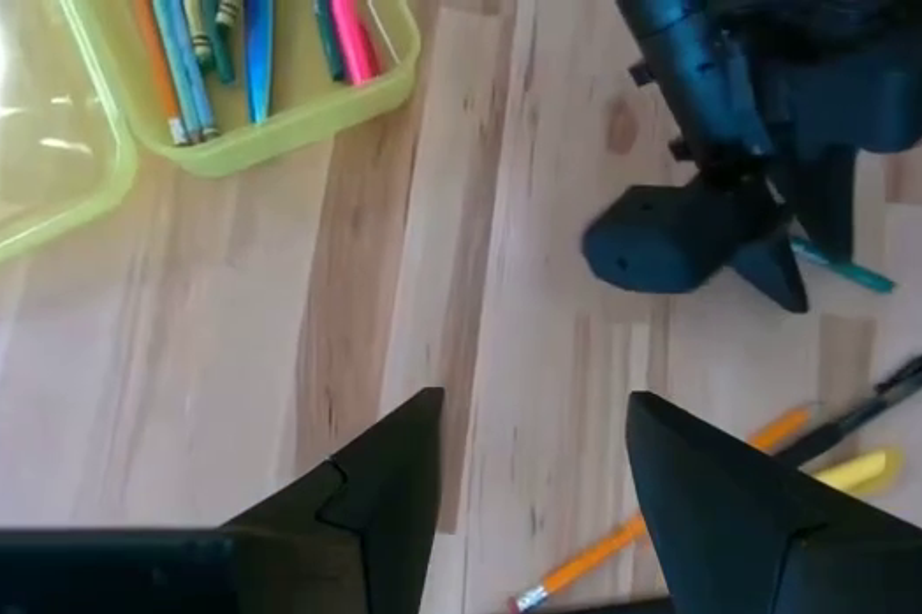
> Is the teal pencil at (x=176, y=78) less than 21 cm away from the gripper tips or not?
no
